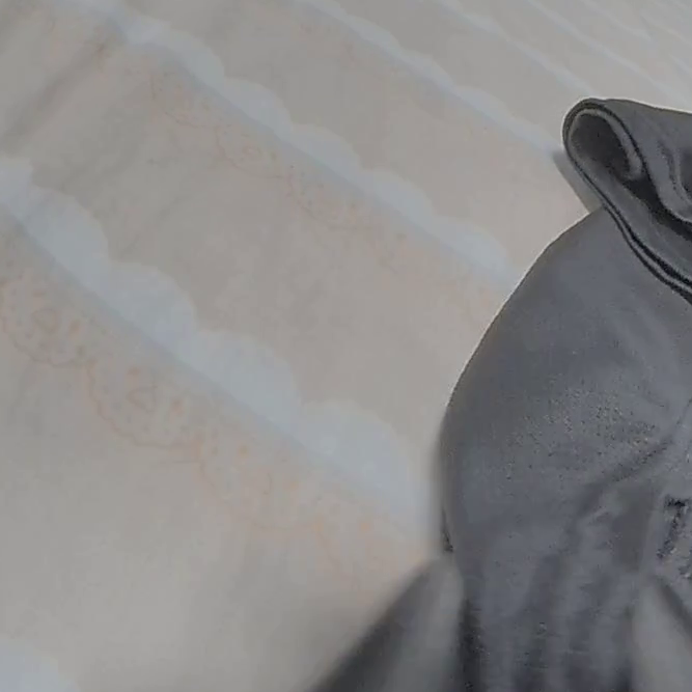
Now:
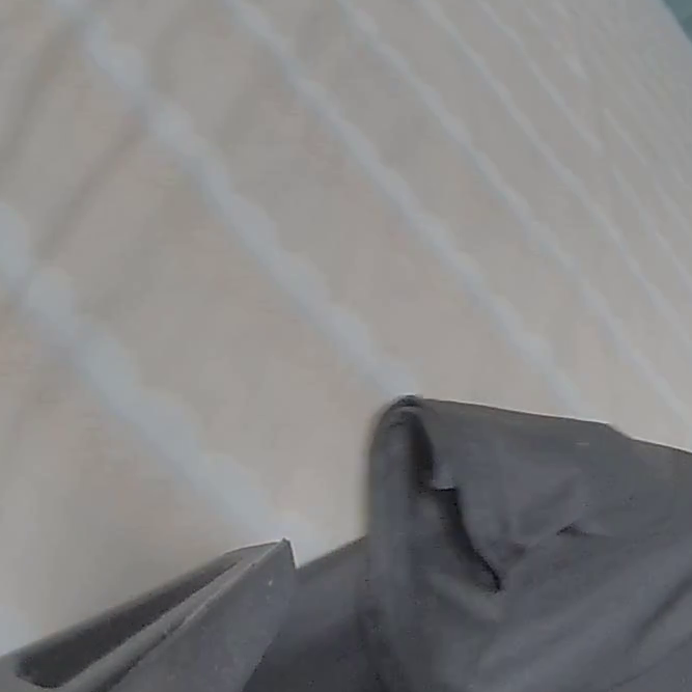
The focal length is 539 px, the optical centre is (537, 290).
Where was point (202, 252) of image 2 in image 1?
[192, 127]
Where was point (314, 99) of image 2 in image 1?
[312, 2]
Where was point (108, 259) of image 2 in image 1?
[76, 142]
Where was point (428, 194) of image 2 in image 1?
[466, 70]
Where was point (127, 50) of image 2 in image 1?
out of view
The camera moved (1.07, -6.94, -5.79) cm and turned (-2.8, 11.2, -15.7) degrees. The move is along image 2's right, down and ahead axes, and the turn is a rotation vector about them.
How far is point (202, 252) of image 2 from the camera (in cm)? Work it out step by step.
In image 1: (192, 127)
Lens distortion: too large to triangulate
Estimated depth ≈ 17.2 cm
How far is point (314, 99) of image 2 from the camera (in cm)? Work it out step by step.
In image 1: (312, 2)
Lens distortion: too large to triangulate
Estimated depth ≈ 23.8 cm
